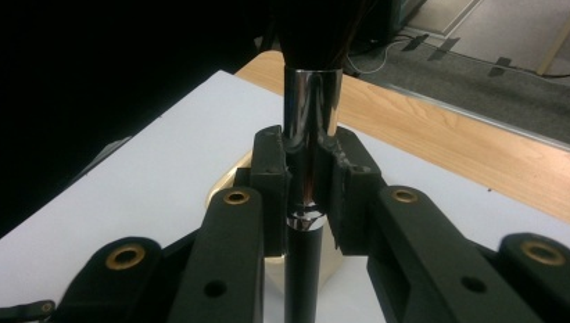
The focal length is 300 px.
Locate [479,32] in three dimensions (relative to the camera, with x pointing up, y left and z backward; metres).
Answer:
(0.643, -0.967, -1.501)

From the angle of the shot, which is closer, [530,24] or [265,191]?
[265,191]

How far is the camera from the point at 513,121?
1.16 m

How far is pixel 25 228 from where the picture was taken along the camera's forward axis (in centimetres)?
35.5

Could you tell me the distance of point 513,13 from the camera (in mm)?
1545

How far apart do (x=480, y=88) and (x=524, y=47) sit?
0.35 meters

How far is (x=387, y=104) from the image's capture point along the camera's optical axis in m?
0.41

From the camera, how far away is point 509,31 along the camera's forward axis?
57.77 inches

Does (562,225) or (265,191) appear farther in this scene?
(562,225)

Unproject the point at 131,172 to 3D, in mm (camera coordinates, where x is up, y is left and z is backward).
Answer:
(-14, 197, -383)

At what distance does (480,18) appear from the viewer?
5.136 ft

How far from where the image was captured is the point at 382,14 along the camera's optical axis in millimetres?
1446

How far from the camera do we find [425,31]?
1.58m

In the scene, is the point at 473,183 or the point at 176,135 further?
the point at 176,135

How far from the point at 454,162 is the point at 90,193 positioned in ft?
1.43

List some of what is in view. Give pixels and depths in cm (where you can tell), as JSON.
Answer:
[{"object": "cup", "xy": [222, 183]}, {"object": "brush", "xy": [311, 99], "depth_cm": 8.8}]

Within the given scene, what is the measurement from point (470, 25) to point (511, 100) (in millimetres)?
562

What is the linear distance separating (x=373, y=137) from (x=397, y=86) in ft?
3.77
